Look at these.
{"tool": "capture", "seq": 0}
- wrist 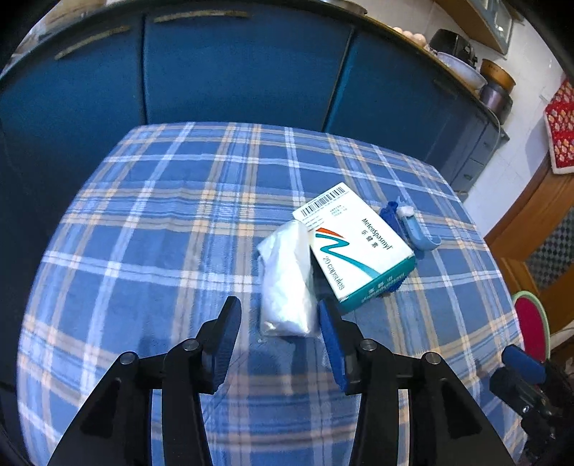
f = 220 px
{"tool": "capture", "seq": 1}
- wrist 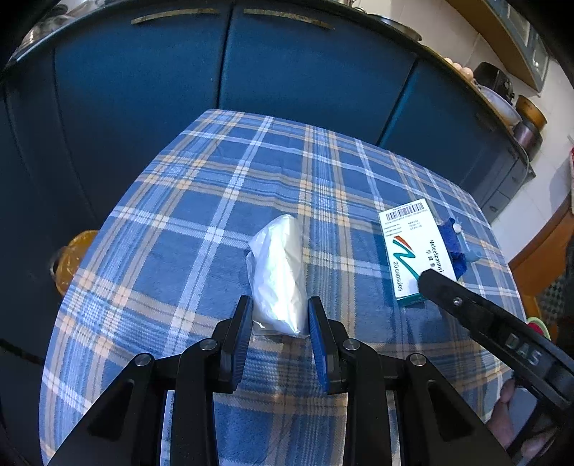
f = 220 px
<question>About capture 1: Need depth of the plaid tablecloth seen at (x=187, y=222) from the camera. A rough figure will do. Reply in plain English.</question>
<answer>The plaid tablecloth seen at (x=187, y=222) sits about 16 cm away.</answer>
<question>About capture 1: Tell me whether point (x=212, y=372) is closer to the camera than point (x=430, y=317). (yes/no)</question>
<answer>yes</answer>
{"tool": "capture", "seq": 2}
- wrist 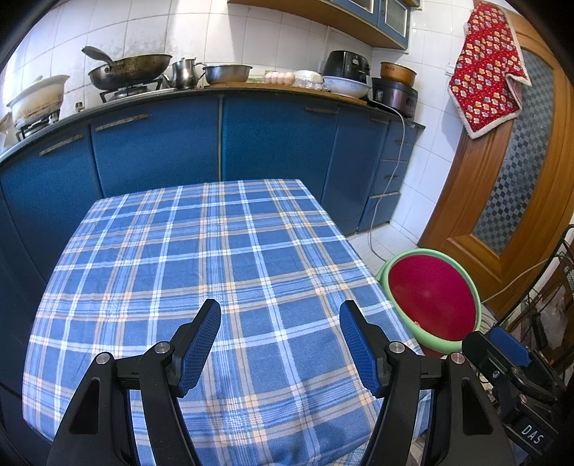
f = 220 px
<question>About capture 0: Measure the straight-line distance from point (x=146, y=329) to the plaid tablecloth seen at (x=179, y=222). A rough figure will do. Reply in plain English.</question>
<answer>They're about 9 cm apart.</answer>
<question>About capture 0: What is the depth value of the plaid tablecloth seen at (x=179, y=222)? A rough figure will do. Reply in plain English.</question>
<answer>About 17 cm.</answer>
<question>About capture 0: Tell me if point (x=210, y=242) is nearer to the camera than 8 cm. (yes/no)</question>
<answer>no</answer>
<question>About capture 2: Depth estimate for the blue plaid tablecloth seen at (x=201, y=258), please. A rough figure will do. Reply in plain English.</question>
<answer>32 cm from the camera.</answer>
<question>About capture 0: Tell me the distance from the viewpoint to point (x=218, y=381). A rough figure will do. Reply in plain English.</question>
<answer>Approximately 7 cm.</answer>
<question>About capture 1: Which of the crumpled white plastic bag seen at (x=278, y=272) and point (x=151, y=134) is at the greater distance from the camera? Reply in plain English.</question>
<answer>Point (x=151, y=134), it's more distant.</answer>
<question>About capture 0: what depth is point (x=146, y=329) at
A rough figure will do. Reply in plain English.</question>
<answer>It's roughly 12 cm from the lens.</answer>
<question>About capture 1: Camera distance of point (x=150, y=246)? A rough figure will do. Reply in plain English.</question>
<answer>It's about 14 cm away.</answer>
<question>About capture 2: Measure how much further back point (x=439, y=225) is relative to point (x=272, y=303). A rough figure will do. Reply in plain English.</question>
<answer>Roughly 87 cm.</answer>
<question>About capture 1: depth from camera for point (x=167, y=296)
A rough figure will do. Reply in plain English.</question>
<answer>Looks like 13 cm.</answer>
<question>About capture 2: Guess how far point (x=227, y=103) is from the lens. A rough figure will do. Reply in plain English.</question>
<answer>It's about 53 cm away.</answer>
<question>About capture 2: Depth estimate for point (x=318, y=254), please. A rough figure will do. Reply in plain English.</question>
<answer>The camera is 35 cm from point (x=318, y=254).</answer>
